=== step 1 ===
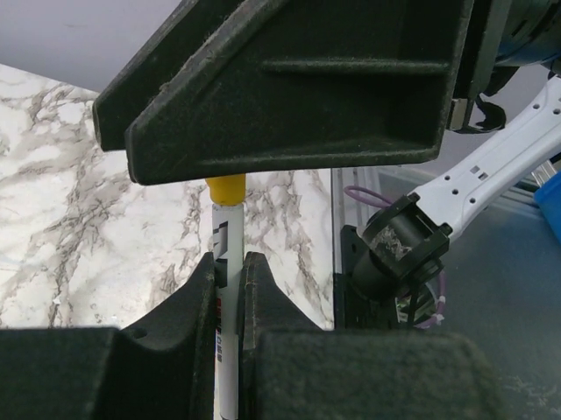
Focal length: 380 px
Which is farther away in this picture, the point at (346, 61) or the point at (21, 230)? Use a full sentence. Of the point at (346, 61) and the point at (21, 230), the one with the larger depth is the point at (21, 230).
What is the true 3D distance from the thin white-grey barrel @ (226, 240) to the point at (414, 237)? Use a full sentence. The 3D distance between the thin white-grey barrel @ (226, 240) and the point at (414, 237) comes to 33.4cm.
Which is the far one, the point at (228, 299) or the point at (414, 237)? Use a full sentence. Of the point at (228, 299) and the point at (414, 237), the more remote from the camera is the point at (414, 237).
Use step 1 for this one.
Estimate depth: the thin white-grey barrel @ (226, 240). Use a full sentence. The camera sees the thin white-grey barrel @ (226, 240) at a depth of 11.5cm.
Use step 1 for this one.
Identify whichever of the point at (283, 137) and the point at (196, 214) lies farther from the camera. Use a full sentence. Between the point at (283, 137) and the point at (196, 214), the more distant from the lens is the point at (196, 214).
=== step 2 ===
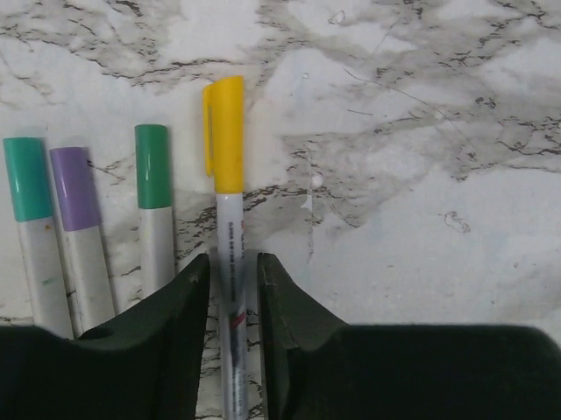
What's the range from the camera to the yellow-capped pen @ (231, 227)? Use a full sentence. The yellow-capped pen @ (231, 227) sits 14.1cm from the camera.
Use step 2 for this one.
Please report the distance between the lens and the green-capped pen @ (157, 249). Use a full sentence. By my estimate, the green-capped pen @ (157, 249) is 14.2cm from the camera.
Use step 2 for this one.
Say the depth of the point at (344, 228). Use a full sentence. The estimated depth of the point at (344, 228) from the camera is 15.5cm.
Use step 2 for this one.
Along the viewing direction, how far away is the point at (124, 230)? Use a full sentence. The distance from the camera to the point at (124, 230) is 14.5cm.
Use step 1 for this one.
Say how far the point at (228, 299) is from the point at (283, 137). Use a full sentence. The real-world distance between the point at (228, 299) and the point at (283, 137) is approximately 4.5cm.
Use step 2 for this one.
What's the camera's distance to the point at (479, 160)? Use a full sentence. In camera coordinates, the point at (479, 160) has a depth of 15.7cm.
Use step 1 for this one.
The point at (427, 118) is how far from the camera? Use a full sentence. From where the picture was taken, the point at (427, 118) is about 11.0cm away.
